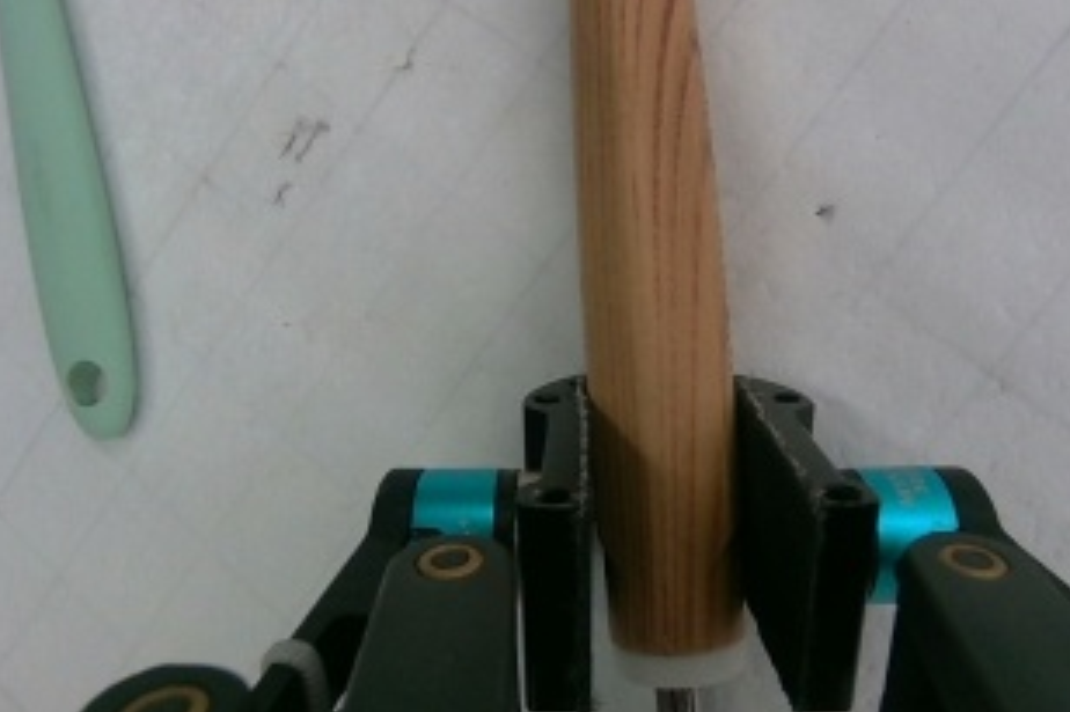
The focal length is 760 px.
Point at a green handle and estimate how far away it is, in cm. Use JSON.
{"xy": [60, 164], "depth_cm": 12.7}
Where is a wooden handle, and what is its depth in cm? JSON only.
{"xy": [647, 175], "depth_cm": 9.2}
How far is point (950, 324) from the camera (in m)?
0.099
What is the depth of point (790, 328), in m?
0.104
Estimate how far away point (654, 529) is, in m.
0.082
